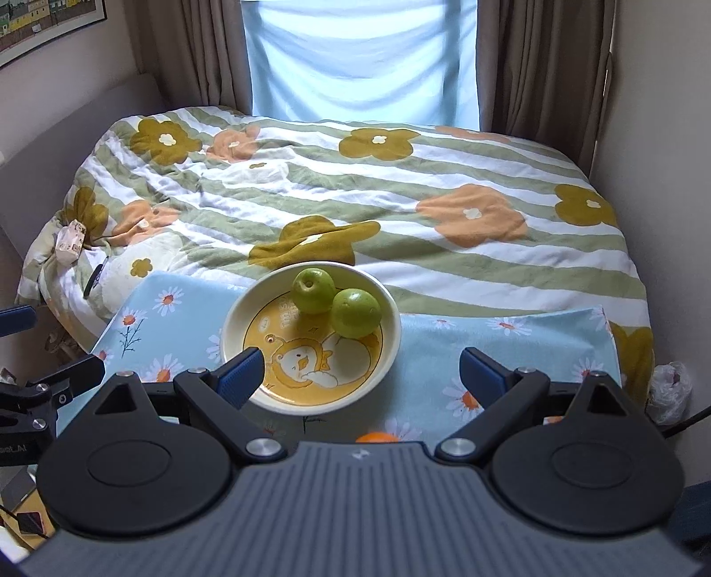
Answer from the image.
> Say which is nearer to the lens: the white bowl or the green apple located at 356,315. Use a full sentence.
Of the white bowl and the green apple located at 356,315, the camera is closer to the green apple.
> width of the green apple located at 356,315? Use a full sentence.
Measured across, the green apple located at 356,315 comes to 0.053 m.
